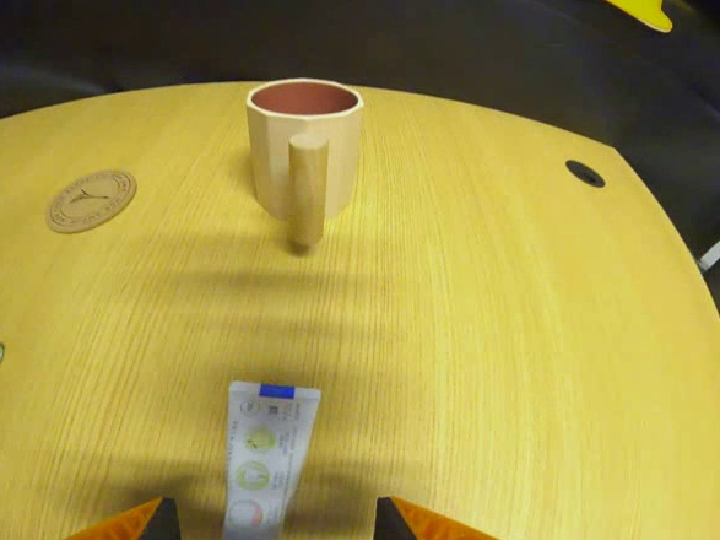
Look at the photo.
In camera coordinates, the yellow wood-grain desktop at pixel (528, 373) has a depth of 9.1 in.
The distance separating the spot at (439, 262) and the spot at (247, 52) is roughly 16.1 in.
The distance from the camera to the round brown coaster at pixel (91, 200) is 11.6 in.
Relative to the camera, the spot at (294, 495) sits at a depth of 6.4 in.
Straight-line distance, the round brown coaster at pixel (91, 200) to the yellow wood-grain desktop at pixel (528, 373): 15.2 in.
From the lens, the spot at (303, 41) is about 16.8 in away.
